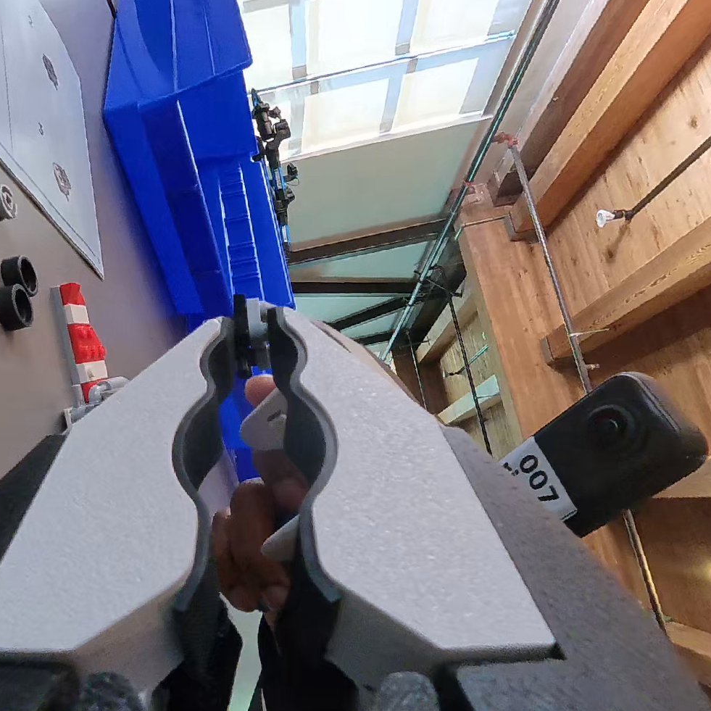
Between the red-and-white sub-build located at <80, 348> and point <228, 41>, the one that lies farther from the camera is point <228, 41>.
Between point <165, 543> and point <55, 322>, the one that lies farther from the camera is point <55, 322>.
Between point <11, 463> and point <69, 315>, the one that lies farther from the camera is point <69, 315>.
